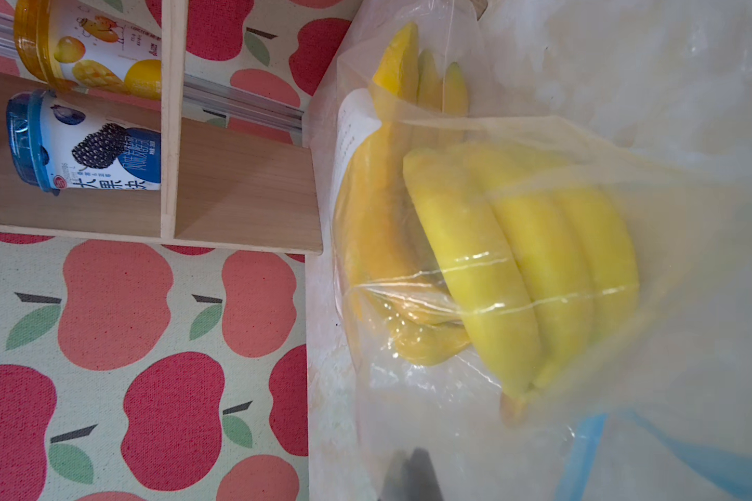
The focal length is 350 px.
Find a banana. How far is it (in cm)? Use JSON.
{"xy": [460, 224], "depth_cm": 14.8}
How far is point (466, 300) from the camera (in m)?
0.14
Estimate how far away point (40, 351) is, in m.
0.48
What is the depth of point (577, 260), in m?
0.14
